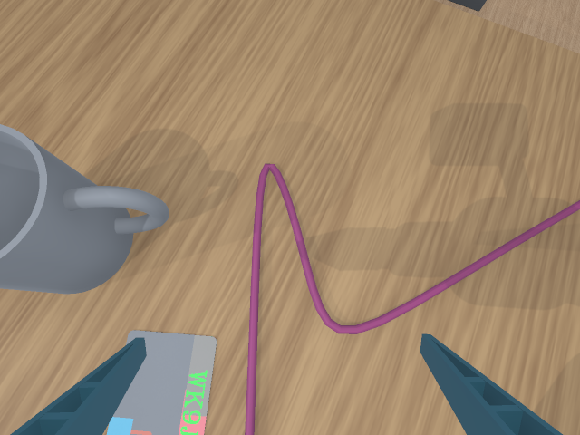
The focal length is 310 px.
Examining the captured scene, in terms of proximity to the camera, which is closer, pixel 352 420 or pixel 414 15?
pixel 352 420

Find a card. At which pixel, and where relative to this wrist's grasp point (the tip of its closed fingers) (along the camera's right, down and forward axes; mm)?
(168, 386), offset (-70, 57, 81)

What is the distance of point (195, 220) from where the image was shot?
0.702ft

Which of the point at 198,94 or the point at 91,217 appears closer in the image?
the point at 91,217

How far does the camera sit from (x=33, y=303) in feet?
0.641

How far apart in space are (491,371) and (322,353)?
10.4 centimetres

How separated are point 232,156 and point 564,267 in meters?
0.241

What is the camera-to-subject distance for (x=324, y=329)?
0.196 m

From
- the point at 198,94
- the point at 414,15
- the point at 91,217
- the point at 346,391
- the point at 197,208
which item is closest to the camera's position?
the point at 91,217

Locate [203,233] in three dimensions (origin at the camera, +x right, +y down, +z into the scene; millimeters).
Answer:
(-58, 11, 212)

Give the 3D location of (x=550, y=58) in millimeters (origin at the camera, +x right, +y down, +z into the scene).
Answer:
(219, -134, 264)

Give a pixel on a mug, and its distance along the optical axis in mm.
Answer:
(56,224), 139 mm

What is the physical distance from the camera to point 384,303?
7.96 inches

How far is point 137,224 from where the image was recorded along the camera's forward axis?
0.186 m

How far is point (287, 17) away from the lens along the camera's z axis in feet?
0.878

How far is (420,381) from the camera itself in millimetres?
190

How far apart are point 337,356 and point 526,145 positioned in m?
0.211

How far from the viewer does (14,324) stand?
192mm

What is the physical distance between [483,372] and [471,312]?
0.035 meters
